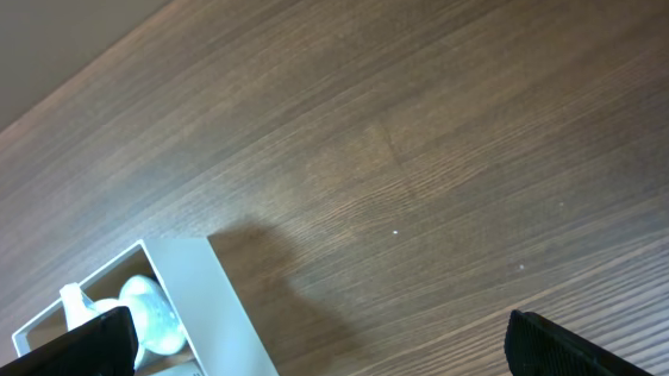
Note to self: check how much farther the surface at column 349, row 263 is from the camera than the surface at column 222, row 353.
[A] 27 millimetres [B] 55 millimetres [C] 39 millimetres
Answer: B
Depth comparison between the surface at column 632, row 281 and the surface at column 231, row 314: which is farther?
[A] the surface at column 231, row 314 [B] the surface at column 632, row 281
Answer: A
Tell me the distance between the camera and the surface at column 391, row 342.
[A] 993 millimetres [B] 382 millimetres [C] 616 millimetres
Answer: B
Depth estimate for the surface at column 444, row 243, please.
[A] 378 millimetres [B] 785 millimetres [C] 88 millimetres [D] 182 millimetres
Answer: A
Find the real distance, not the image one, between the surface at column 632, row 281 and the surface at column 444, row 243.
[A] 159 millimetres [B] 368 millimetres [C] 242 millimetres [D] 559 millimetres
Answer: A
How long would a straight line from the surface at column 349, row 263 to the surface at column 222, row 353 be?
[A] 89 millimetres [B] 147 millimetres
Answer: B
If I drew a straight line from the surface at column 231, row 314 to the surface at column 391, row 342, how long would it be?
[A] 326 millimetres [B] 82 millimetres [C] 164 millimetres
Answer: C
